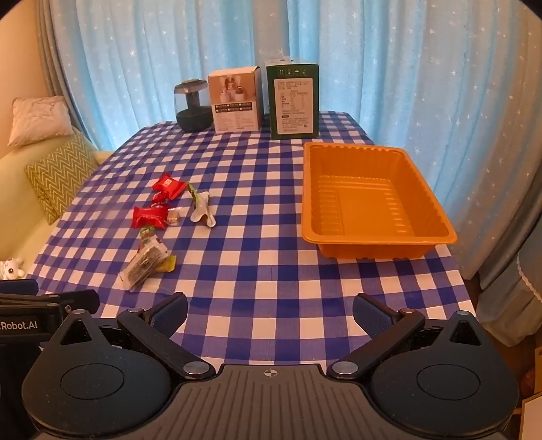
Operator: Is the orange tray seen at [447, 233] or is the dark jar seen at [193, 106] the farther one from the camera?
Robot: The dark jar is the farther one.
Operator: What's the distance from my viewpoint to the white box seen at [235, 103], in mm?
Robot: The white box seen at [235, 103] sits about 645 millimetres away.
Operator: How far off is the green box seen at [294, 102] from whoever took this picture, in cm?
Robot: I'd say 57 centimetres.
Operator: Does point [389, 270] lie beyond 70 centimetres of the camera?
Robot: Nope.
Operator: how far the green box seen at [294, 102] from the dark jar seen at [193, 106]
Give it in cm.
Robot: About 35 centimetres.
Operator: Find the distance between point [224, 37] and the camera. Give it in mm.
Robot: Somewhere near 748 millimetres.
